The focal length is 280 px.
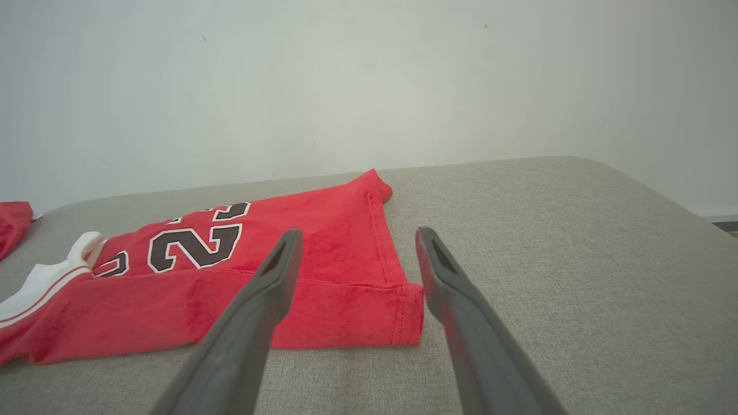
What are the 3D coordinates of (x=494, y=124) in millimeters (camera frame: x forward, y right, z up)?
(635, 285, 185)

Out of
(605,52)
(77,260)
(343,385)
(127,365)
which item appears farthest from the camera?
(605,52)

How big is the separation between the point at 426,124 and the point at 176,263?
551mm

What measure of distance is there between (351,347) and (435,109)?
55.3cm

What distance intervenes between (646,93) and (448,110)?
430 mm

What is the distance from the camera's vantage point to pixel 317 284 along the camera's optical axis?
20.9cm

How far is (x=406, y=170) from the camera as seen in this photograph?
456 millimetres

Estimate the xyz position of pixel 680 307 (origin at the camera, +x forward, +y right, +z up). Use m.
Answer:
(0.198, 0.232, -0.076)

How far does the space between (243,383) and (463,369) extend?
50 millimetres

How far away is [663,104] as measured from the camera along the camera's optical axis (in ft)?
1.948

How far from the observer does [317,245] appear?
255mm

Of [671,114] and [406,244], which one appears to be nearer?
[406,244]

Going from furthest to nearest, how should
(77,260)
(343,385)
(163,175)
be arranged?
(163,175) > (77,260) > (343,385)

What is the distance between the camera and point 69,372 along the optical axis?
0.200 meters

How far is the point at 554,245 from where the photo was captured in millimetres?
265

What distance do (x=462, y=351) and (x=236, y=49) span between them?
697 mm

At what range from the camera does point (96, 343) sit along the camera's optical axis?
205 mm

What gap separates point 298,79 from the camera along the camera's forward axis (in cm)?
60.5

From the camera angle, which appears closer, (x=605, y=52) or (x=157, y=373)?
(x=157, y=373)

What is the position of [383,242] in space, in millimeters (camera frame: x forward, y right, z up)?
(278, 15, -36)

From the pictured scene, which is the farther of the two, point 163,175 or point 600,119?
point 163,175

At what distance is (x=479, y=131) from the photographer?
64.5cm

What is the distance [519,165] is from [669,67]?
0.468 meters
